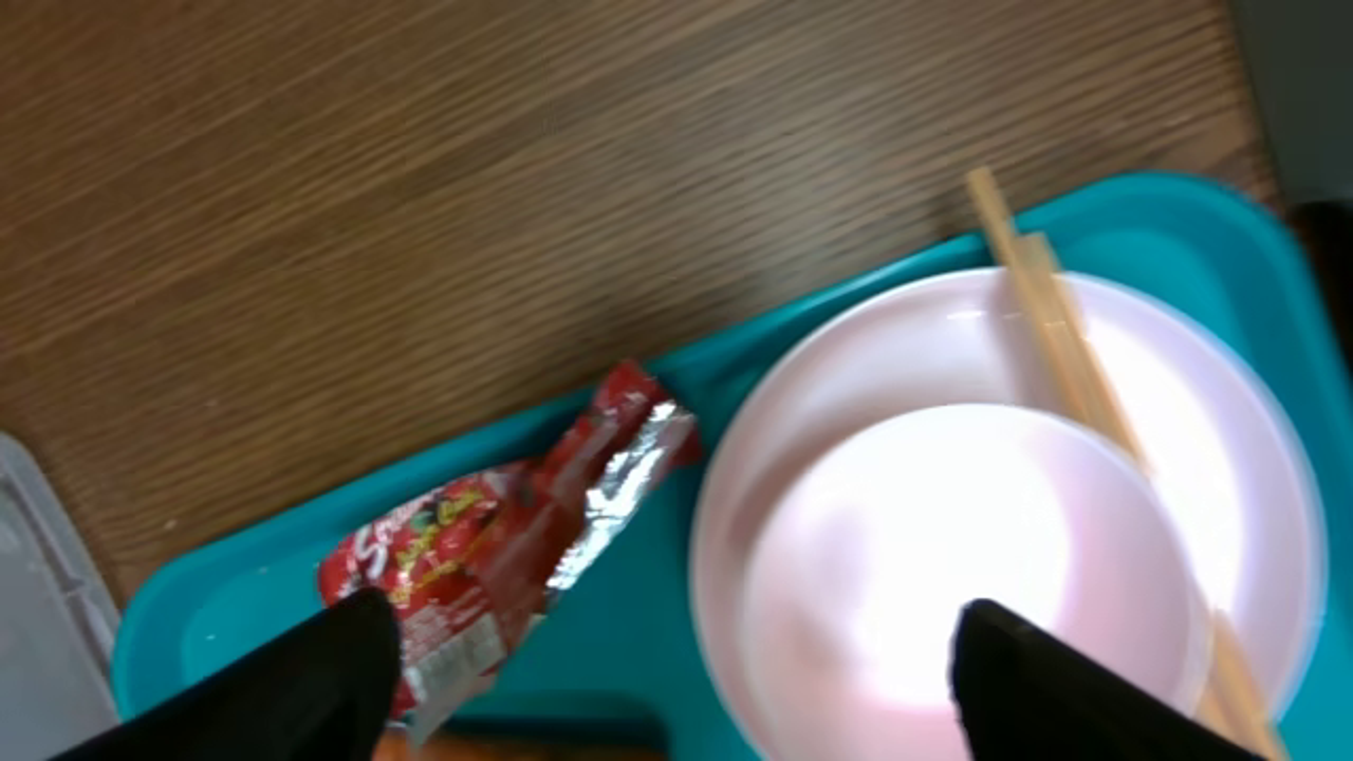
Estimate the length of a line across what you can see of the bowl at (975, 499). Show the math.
Physical size ≈ 11.3 cm
Edges: (739, 624), (1176, 537)
Size in pixels = √((1176 − 739)² + (624 − 537)²) = 446 px
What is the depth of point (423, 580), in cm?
21.7
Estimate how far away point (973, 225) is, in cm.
22.1
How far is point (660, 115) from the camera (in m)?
0.225
